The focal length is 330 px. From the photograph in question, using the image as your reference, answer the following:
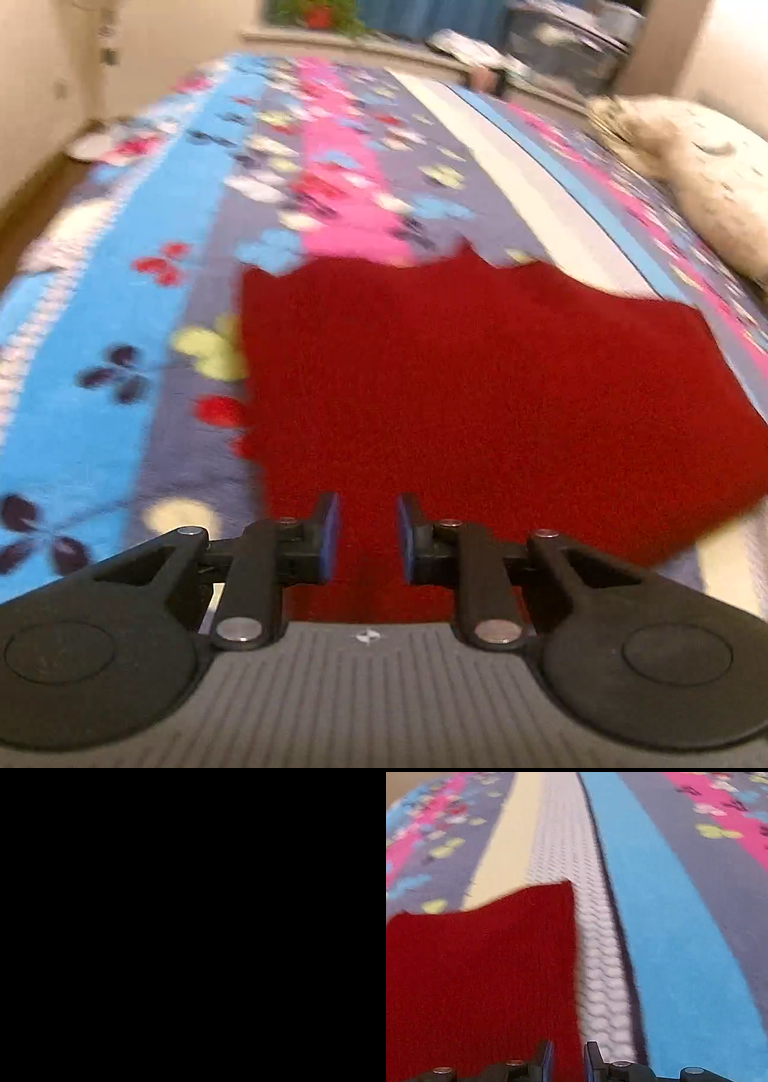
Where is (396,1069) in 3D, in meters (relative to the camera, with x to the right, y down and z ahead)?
(-0.134, 0.102, 0.200)

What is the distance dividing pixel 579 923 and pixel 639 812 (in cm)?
36.0

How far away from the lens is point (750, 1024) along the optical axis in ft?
0.784

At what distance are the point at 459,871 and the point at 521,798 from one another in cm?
37.8

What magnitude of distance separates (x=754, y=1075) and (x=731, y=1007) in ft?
0.216

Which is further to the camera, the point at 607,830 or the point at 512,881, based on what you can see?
the point at 607,830

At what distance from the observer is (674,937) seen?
332 millimetres

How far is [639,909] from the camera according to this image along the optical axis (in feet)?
1.230

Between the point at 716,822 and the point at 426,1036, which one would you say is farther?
the point at 716,822

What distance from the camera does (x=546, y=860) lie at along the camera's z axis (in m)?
0.510

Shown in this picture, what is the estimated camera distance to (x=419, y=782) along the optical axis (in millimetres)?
1880

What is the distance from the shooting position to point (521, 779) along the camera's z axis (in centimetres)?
100.0

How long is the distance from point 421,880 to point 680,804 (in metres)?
0.540

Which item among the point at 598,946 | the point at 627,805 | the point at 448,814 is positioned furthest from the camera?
the point at 448,814

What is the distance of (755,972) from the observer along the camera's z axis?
28.0 centimetres

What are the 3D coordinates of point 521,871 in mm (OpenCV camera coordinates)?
(-84, -86, 498)

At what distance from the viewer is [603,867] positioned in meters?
0.464

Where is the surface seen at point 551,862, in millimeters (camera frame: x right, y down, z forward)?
(-39, -99, 501)

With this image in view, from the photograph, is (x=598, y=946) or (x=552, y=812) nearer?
(x=598, y=946)

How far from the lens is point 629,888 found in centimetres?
41.2

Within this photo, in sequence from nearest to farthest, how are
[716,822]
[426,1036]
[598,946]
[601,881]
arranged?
[426,1036], [598,946], [601,881], [716,822]

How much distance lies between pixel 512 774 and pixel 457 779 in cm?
35.4

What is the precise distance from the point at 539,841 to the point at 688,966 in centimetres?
37.8
